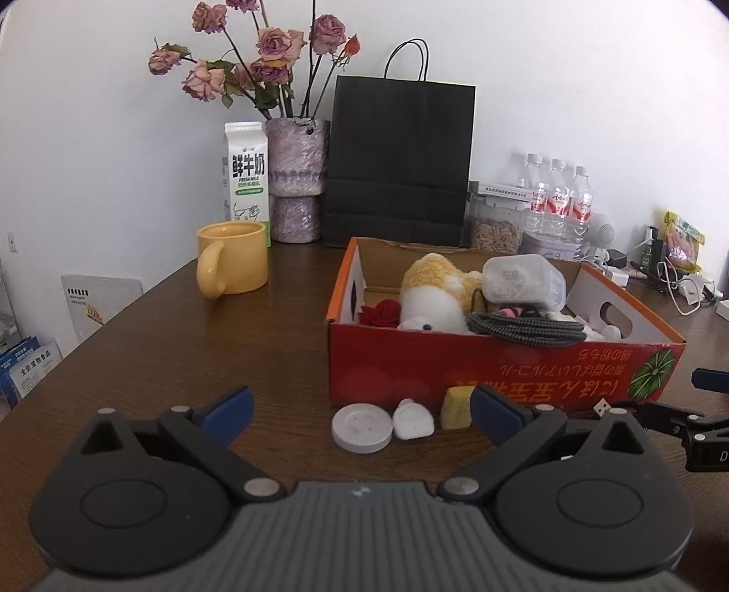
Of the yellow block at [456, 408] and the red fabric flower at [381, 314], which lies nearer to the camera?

The yellow block.

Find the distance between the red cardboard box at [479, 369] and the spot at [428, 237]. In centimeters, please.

42.7 cm.

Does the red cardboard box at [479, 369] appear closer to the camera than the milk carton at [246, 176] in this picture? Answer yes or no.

Yes.

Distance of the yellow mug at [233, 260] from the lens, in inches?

15.5 in.

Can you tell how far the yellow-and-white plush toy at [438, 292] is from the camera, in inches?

11.3 in.

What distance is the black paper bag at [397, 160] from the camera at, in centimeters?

56.3 cm.

